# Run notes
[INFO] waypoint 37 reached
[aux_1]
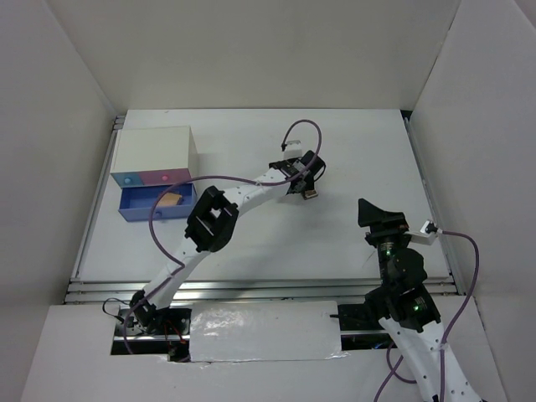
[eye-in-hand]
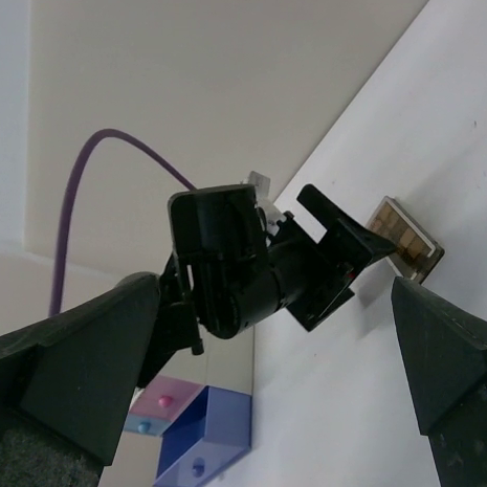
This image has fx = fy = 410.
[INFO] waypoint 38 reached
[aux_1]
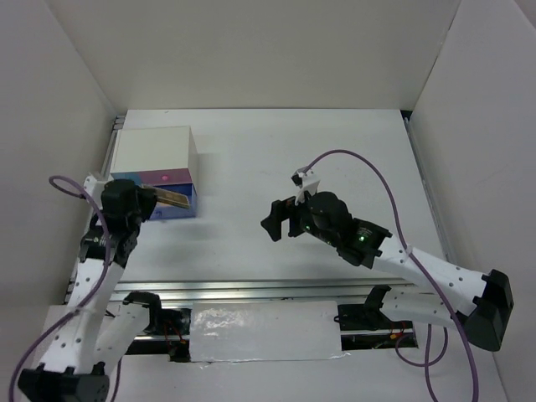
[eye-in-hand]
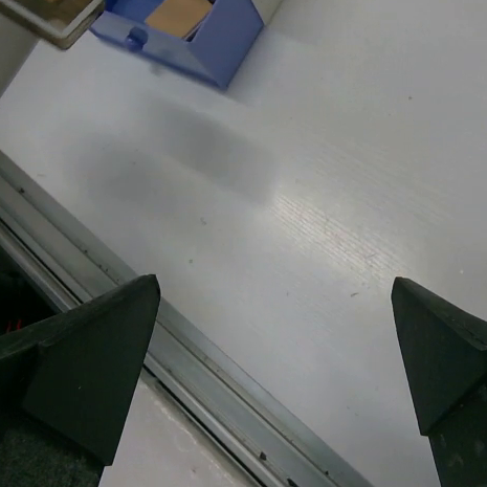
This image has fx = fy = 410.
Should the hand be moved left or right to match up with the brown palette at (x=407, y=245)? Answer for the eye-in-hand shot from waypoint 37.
right

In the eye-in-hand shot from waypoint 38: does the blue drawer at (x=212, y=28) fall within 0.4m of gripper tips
yep

